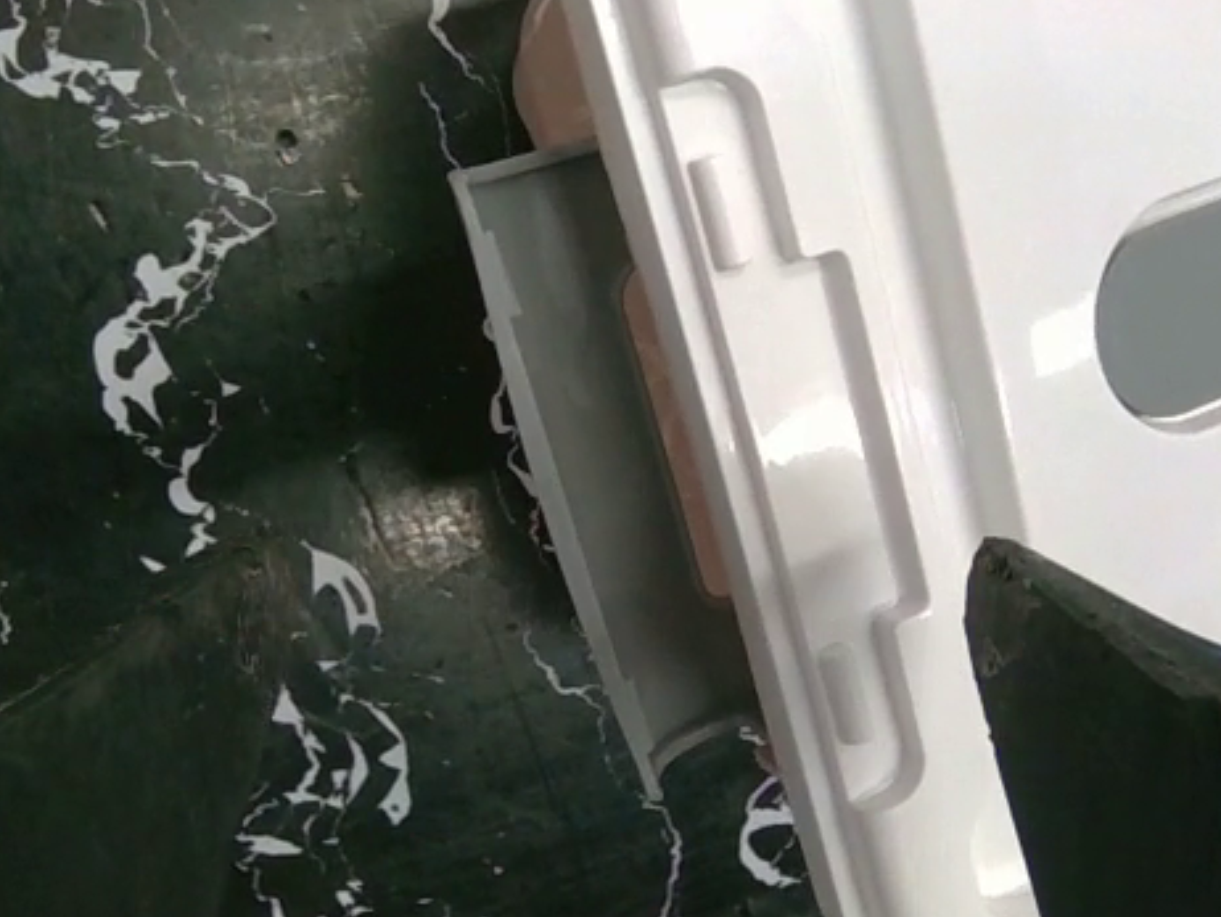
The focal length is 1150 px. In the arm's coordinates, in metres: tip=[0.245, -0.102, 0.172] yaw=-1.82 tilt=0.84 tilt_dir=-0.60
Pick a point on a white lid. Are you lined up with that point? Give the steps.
White lid: at (995, 19)
Where the gripper would land if lowered vertically: (590, 535)
Gap right in the picture ≈ 0.052 m
Gap up in the picture ≈ 0.071 m
Picture right, in the arm's axes = (cos(yaw), sin(yaw)) = (cos(-1.82), sin(-1.82)) = (-0.247, -0.969)
Picture up, in the arm's axes = (-sin(yaw), cos(yaw)) = (0.969, -0.247)
Move = gap right × picture right + gap up × picture up = 0.052 × (-0.247, -0.969) + 0.071 × (0.969, -0.247) = (0.056, -0.068) m
Goal = tip + move = (0.245, -0.102) + (0.056, -0.068) = (0.301, -0.170) m
Length of the move = √(0.056² + (-0.068)²) = 0.088 m
Lined up (within 0.02 m)? 0.088 ≥ 0.02, so no
